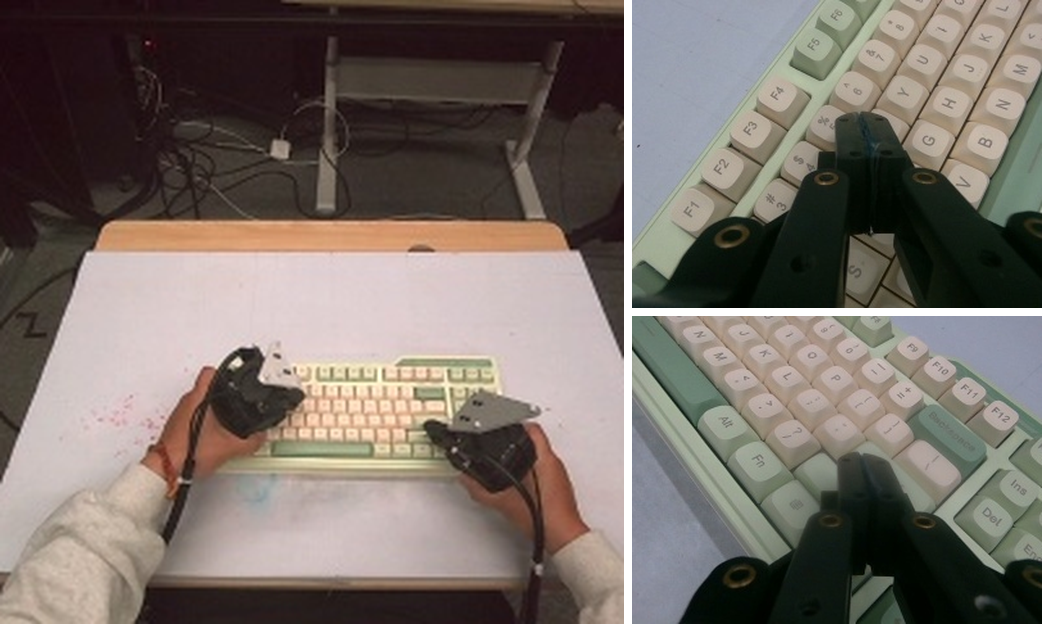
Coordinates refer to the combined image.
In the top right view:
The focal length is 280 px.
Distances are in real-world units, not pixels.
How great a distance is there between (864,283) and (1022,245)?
0.054 m

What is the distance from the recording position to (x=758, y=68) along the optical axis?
0.176 metres

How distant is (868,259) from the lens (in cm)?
9.8

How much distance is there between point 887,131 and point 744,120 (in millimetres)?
60

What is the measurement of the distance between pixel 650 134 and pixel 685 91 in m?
0.033

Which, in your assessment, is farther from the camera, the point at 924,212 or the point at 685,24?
the point at 685,24

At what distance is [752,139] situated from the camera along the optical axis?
0.374 ft

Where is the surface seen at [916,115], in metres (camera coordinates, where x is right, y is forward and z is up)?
(0.034, 0.117, 0.017)

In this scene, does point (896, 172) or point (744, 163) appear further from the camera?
point (744, 163)

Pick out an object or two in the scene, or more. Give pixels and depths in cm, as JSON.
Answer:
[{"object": "keyboard", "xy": [930, 96], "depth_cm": 11.8}]

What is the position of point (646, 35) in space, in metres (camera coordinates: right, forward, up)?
(-0.137, 0.204, 0.086)

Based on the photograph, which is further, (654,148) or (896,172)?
(654,148)

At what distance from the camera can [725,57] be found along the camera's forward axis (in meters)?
0.184

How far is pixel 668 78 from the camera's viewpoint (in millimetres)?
185

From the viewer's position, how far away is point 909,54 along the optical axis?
0.122 metres

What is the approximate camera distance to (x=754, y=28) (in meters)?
0.189

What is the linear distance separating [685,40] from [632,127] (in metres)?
0.069

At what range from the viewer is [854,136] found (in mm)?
93
